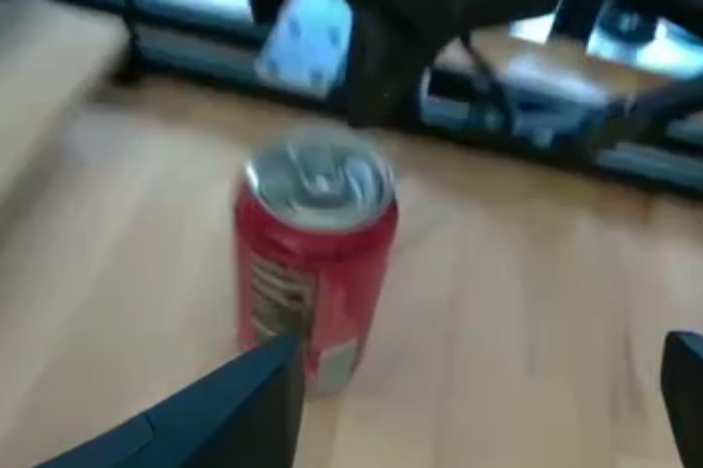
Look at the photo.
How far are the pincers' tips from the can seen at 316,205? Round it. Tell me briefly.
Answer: The can seen at 316,205 is located 0.12 m from the end effector's fingertips.
